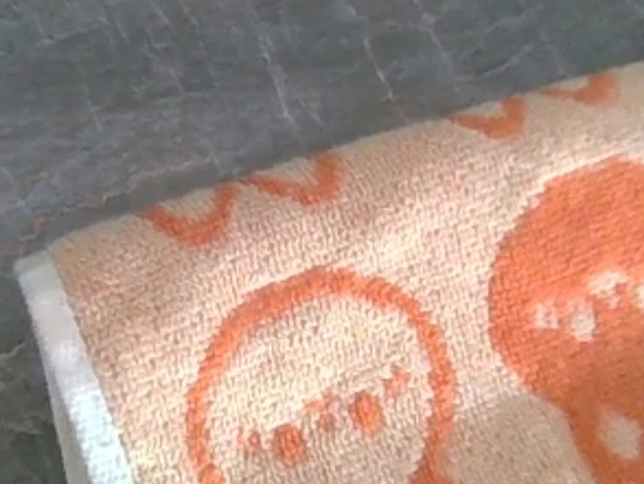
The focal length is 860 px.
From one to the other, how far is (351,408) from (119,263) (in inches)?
1.84

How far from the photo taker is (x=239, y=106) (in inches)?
6.76

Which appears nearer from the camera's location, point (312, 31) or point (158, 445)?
point (158, 445)

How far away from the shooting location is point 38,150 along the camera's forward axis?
0.527 feet

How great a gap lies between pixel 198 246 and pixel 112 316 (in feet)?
0.061

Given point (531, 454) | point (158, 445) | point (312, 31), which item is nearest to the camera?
point (158, 445)

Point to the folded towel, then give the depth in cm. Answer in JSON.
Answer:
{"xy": [500, 342], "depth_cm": 16.0}

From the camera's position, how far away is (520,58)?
18.9cm

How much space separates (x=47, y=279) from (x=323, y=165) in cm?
5.2

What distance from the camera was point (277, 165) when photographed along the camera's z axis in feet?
0.516

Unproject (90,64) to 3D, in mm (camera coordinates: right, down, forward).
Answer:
(-45, -35, 165)

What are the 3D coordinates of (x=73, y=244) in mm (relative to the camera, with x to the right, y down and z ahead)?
(-43, 0, 145)

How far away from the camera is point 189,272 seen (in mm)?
143

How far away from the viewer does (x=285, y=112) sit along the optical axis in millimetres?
174

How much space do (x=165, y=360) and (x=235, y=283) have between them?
0.057 ft

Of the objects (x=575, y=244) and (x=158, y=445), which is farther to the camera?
(x=575, y=244)

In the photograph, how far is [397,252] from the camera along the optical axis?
15.3 centimetres

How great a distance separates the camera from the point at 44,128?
161mm
